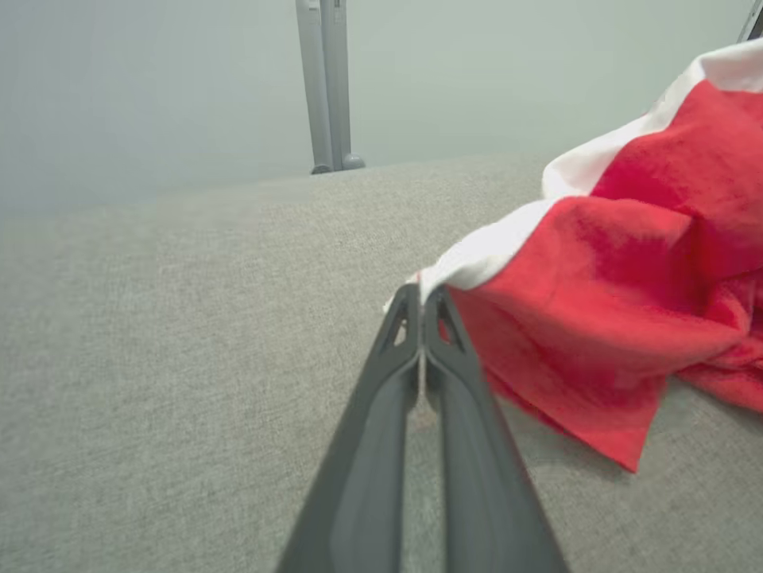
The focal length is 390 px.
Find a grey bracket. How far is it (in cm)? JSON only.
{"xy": [324, 21], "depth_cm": 55.2}
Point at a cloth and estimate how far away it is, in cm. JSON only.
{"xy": [656, 275], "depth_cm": 14.8}
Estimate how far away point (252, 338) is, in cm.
20.2
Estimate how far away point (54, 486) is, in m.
0.144
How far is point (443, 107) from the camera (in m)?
0.712
